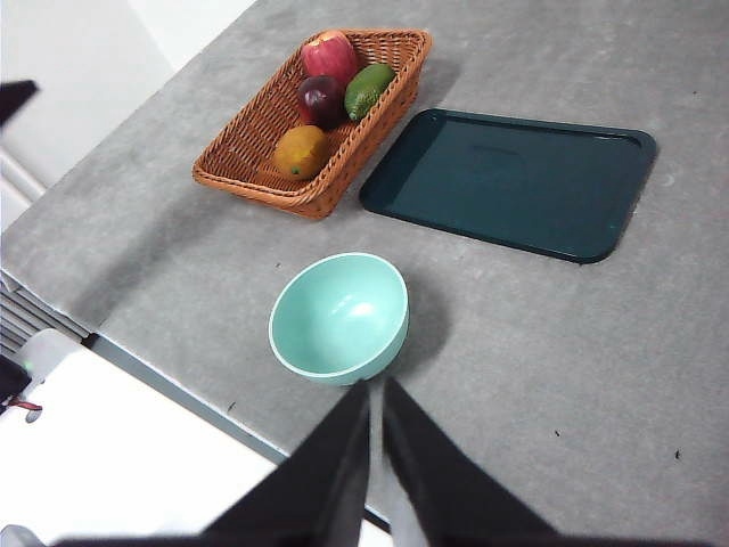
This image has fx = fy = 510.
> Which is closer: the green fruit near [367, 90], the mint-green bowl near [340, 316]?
The mint-green bowl is closer to the camera.
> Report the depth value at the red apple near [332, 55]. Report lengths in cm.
Roughly 63.5 centimetres.
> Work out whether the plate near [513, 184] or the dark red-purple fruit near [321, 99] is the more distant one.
The dark red-purple fruit is deeper.
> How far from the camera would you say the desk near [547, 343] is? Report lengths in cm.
It's 40.4 centimetres away.
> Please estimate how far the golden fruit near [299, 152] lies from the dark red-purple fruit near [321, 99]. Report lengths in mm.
Roughly 86 millimetres.
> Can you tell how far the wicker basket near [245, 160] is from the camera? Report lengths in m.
It's 0.634 metres away.
